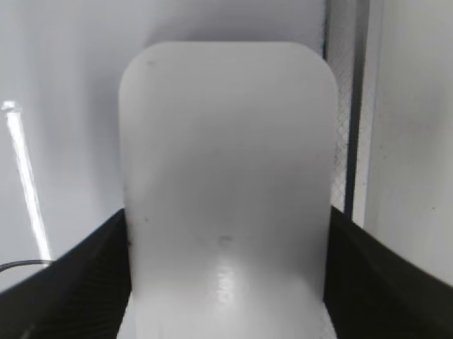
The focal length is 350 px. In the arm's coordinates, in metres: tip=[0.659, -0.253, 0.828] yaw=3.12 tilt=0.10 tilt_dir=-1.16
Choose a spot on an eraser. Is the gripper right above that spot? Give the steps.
Eraser: pixel (226, 155)
Spot straight below the gripper: (224, 228)
Error right in the picture ≈ 0.000 m
Error up in the picture ≈ 0.033 m
Picture right, in the arm's axes = (cos(yaw), sin(yaw)) = (cos(3.12), sin(3.12)) = (-1.000, 0.022)
Picture up, in the arm's axes = (-sin(yaw), cos(yaw)) = (-0.022, -1.000)
Move = error right × picture right + error up × picture up = 0.000 × (-1.000, 0.022) + 0.033 × (-0.022, -1.000) = (-0.001, -0.033) m
New position = tip + move = (0.659, -0.253) + (-0.001, -0.033) = (0.658, -0.286) m
Length of the move = √((-0.001)² + (-0.033)²) = 0.033 m
Lined up (within 0.02 m)? 0.033 ≥ 0.02, so no
